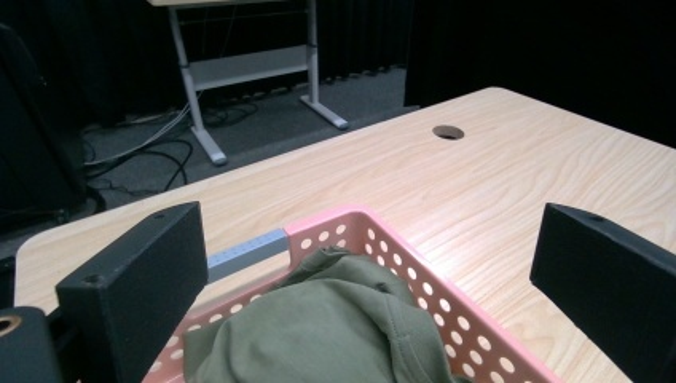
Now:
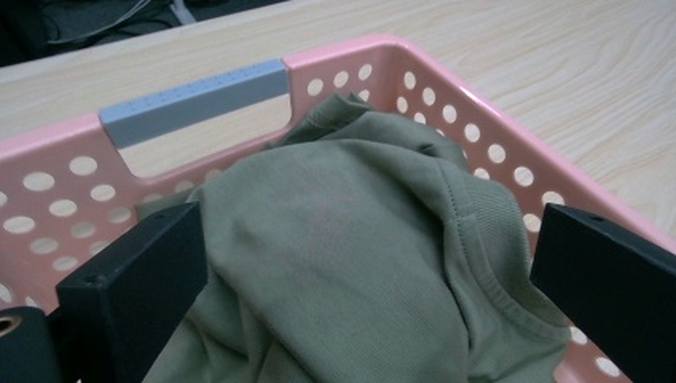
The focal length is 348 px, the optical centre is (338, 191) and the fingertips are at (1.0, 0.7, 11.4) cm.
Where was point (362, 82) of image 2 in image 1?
[339, 235]
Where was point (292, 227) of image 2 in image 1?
[289, 347]
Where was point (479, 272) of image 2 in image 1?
[418, 376]
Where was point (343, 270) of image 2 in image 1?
[322, 379]
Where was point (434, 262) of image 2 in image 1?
[386, 370]
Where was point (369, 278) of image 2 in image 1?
out of view
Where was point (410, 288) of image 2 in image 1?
out of view
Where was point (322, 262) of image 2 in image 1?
[308, 373]
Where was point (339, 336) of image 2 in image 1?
out of view
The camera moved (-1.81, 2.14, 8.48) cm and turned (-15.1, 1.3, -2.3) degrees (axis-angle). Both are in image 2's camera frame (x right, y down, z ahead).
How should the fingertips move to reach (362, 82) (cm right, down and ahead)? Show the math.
Same point in image 1: (339, 235)
Lens distortion: small
Corrected for the turn = (339, 235) rotated by (15.1, -1.3, 2.3) degrees = (331, 143)
Shift in y = 143 - 82 = 61 px
Pixels from centre = 143 - 191 = -48 px
Depth = (focal length · move down - pixels from centre · move ahead) / shift = (348 · 2.14 - (-48) · 8.48) / 61 = (744.72 - (-407.04)) / 61 = 1151.76 / 61 = 18.9 cm
Right of the camera = (x - centre x) · depth / focal length = (362 - 338) · 18.9 / 348 = 1.3 cm
Down from the camera = (y - centre y) · depth / focal length = (82 - 191) · 18.9 / 348 = -5.9 cm
From the fingertips = (right, down, depth) - fingertips = (1.3, -5.9, 18.9) - (1.0, 0.7, 11.4) = (0.3, -6.6, 7.5) cm
Between the fingers? no
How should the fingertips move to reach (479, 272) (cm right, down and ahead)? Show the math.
Same point in image 1: (418, 376)
Lens distortion: small
Corrected for the turn = (418, 376) rotated by (15.1, -1.3, 2.3) degrees = (398, 273)
Shift in x = 398 - 479 = -81 px
Pixels from centre = 398 - 338 = 60 px
Depth = (focal length · move right - pixels from centre · move ahead) / shift = (348 · (-1.81) - 60 · 8.48) / (-81) = (-629.88 - 508.8) / (-81) = -1138.68 / (-81) = 14.1 cm
Right of the camera = (x - centre x) · depth / focal length = (479 - 338) · 14.1 / 348 = 5.7 cm
Down from the camera = (y - centre y) · depth / focal length = (272 - 191) · 14.1 / 348 = 3.3 cm
From the fingertips = (right, down, depth) - fingertips = (5.7, 3.3, 14.1) - (1.0, 0.7, 11.4) = (4.7, 2.6, 2.7) cm
Between the fingers? no
